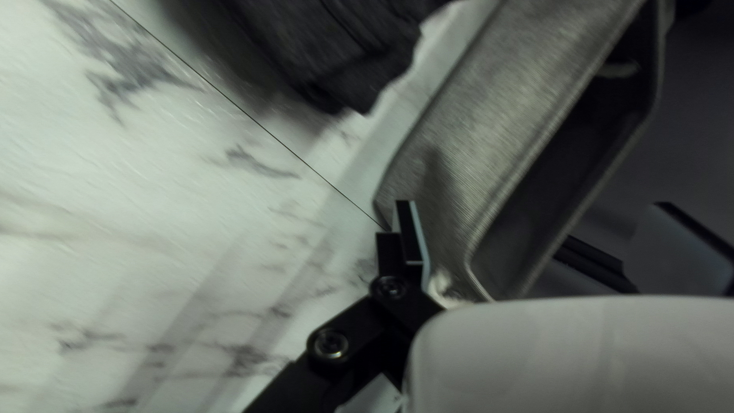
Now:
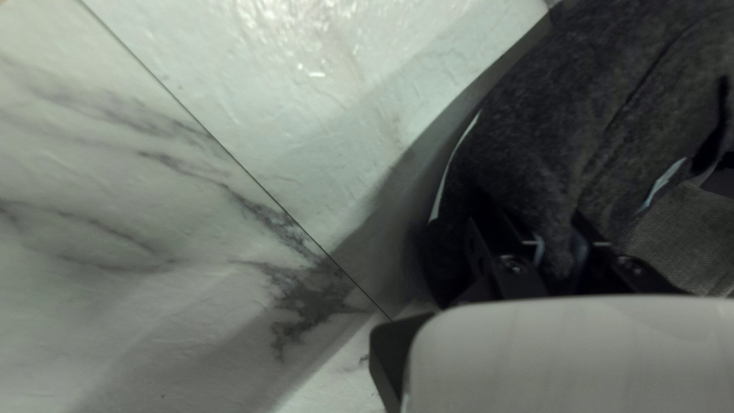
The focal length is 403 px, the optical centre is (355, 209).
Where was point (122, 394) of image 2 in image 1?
out of view
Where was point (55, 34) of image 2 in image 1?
out of view
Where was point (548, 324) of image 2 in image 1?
on the gripper
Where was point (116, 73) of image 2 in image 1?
out of view
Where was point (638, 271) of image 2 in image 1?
on the gripper
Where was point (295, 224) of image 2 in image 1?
out of view
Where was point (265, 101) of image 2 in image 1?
out of view
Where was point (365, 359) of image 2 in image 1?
[235, 158]
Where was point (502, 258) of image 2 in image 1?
on the gripper
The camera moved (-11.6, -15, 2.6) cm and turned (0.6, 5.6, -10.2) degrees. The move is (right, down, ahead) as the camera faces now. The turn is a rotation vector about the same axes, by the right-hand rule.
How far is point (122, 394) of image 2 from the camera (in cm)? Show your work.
Match in image 1: out of view, so can't triangulate
Depth by eye ≈ 14.9 cm
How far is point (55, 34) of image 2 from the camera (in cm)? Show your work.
Match in image 1: out of view, so can't triangulate
Depth by eye ≈ 8.3 cm
